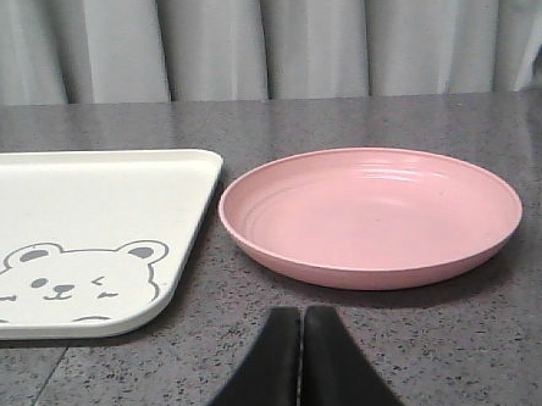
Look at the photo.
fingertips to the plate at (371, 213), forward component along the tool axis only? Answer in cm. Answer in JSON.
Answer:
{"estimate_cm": 30.2}
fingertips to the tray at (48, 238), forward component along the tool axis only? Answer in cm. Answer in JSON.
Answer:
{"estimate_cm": 28.5}
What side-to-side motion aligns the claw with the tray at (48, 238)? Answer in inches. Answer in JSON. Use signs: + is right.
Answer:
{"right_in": -6.8}
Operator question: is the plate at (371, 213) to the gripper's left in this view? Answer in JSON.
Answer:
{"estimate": false}
